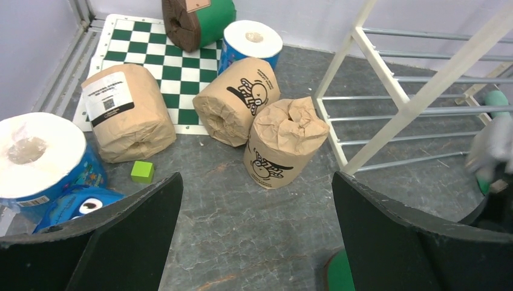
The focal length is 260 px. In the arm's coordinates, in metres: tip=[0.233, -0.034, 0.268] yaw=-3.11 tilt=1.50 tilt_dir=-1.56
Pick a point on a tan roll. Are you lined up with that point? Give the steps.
Tan roll: pixel (228, 103)
Spot straight below the gripper: (221, 268)
Error right in the image ≈ -0.014 m (as if seen from straight overhead; perspective puts the point's pixel right of the landing spot)
Error up in the image ≈ 0.205 m
Image right, in the arm's axes = (cos(yaw), sin(yaw)) = (cos(-3.11), sin(-3.11)) = (-1.000, -0.032)
Image up, in the arm's axes = (-sin(yaw), cos(yaw)) = (0.032, -1.000)
Move = error right * image right + error up * image up = -0.014 * (-1.000, -0.032) + 0.205 * (0.032, -1.000) = (0.021, -0.205) m
Target = tip + move = (0.233, -0.034) + (0.021, -0.205) = (0.254, -0.239) m
Distance to move = sqrt(0.021^2 + (-0.205)^2) = 0.206 m
Lined up (within 0.02 m)? 0.206 >= 0.02, so no
